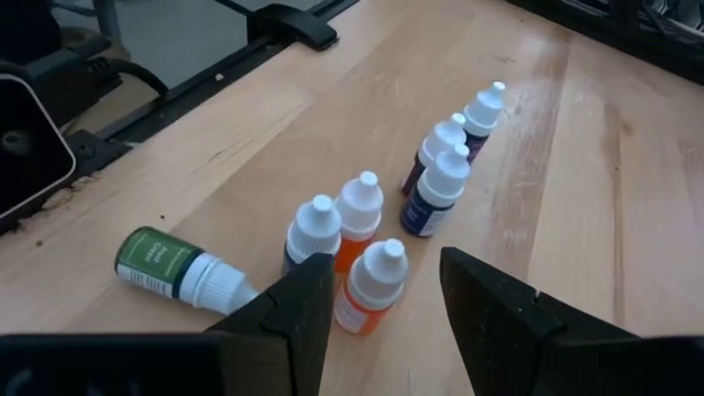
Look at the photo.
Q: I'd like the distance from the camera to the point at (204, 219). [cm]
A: 14.5 cm
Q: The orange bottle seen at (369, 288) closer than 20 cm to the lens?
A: yes
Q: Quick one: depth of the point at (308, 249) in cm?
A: 10.6 cm
